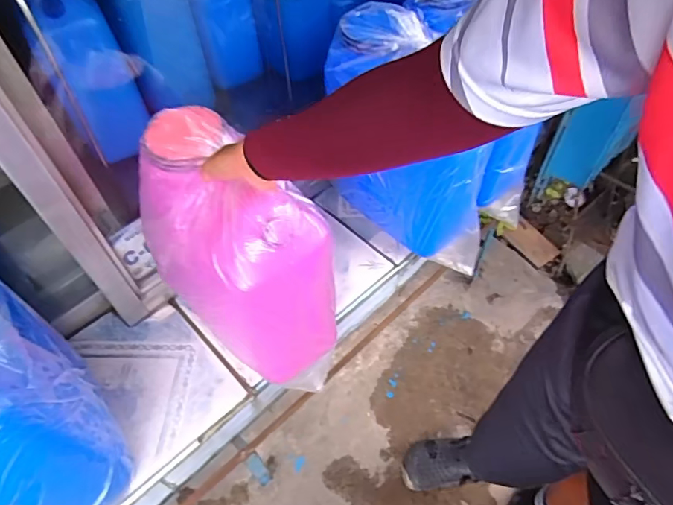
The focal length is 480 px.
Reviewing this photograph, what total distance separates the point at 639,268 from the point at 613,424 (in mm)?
168

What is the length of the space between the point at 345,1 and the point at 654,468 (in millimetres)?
1007

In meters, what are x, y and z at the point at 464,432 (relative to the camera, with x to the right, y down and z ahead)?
(0.314, 0.442, 1.184)

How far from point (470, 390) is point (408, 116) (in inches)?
39.21

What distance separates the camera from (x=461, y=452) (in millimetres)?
1075

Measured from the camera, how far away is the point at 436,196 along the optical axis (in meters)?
0.905

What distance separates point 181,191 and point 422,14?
1.863 feet

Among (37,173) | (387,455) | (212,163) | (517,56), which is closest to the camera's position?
(517,56)

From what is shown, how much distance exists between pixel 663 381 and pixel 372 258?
663mm

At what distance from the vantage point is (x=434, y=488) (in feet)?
3.624

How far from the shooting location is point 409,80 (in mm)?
420

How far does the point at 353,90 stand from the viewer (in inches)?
17.84

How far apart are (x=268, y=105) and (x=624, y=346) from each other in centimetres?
115.7

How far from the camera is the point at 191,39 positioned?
1190 millimetres

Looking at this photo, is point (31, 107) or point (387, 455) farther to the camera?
point (387, 455)

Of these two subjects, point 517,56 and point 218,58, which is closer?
point 517,56

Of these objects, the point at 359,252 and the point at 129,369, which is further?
the point at 359,252

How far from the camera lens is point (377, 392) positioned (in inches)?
49.74

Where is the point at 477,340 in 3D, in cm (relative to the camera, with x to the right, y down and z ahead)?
(39.2, 24.5, 133.7)

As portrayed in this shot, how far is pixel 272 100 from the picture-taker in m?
1.396

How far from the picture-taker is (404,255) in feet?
3.405

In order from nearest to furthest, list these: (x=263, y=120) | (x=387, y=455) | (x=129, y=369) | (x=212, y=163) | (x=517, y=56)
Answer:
(x=517, y=56)
(x=212, y=163)
(x=129, y=369)
(x=387, y=455)
(x=263, y=120)

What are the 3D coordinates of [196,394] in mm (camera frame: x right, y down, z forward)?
(-257, 260, 883)
